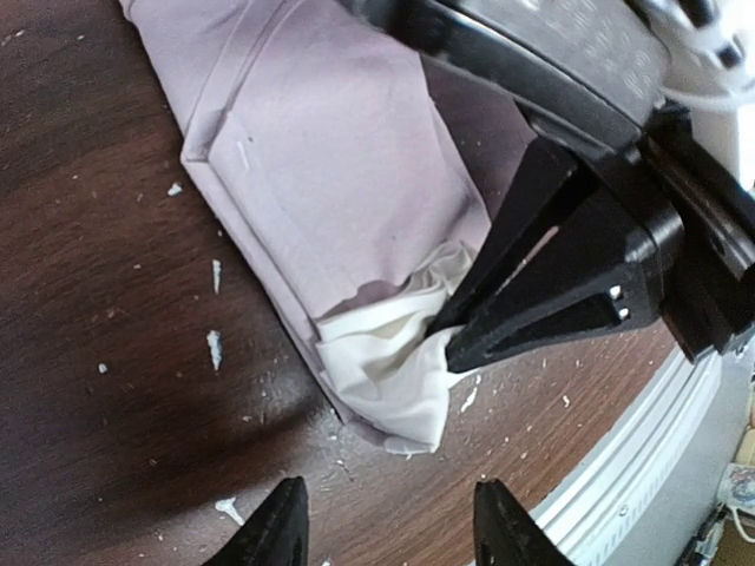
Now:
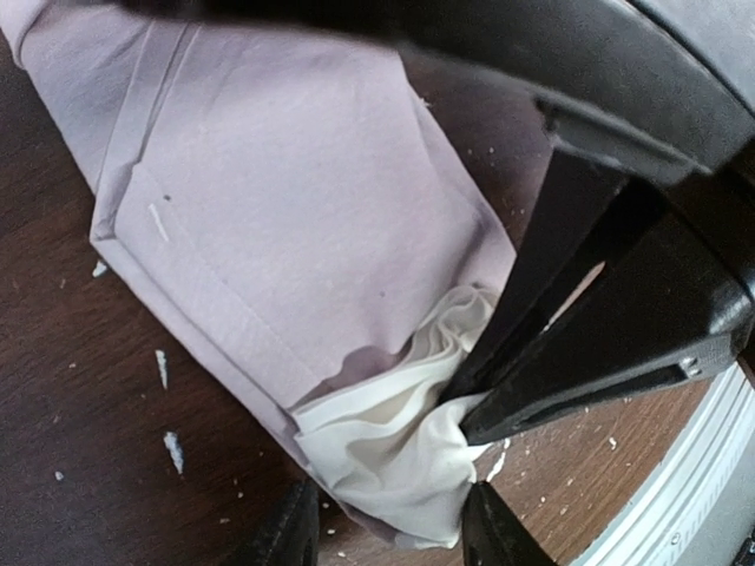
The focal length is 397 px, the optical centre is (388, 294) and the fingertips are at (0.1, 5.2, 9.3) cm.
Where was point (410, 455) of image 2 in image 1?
[404, 375]
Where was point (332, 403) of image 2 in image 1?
[348, 319]
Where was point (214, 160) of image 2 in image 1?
[283, 120]
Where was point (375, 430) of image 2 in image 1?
[379, 345]
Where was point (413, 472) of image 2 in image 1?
[405, 388]
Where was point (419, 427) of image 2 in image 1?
[413, 352]
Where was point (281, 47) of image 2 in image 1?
[337, 46]
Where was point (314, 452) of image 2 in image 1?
[329, 358]
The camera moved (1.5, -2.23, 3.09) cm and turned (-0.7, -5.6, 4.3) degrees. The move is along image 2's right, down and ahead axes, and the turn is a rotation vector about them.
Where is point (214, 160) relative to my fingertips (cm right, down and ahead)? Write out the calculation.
Same point in image 1: (283, 120)
Lens distortion: noticeable, but triangulation still works here
Corrected for the turn = (283, 120) rotated by (0.7, 5.6, -4.3) degrees = (311, 125)
Disparity in x = 311 - 214 = 97 px
Pixels from centre = 311 - 388 = -77 px
Depth = (focal length * move right - pixels from centre * move ahead) / disparity = (397 * 1.5 - (-77) * 3.09) / 97 = (595.5 - (-237.93)) / 97 = 833.43 / 97 = 8.6 cm
Right of the camera ≈ -4.2 cm
Down from the camera ≈ -3.2 cm
From the fingertips = (right, down, depth) - fingertips = (-4.2, -3.2, 8.6) - (0.1, 5.2, 9.3) = (-4.3, -8.4, -0.7) cm
If I closed now, would that point be between the fingertips? no
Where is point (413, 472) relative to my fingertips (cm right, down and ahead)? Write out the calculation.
Same point in image 1: (405, 388)
Lens distortion: too large to triangulate
Depth ≈ 9.3 cm
Right of the camera ≈ 0.6 cm
Down from the camera ≈ 4.5 cm
From the fingertips = (right, down, depth) - fingertips = (0.6, 4.5, 9.3) - (0.1, 5.2, 9.3) = (0.5, -0.7, 0.0) cm
If I closed now, would that point be between the fingertips? yes
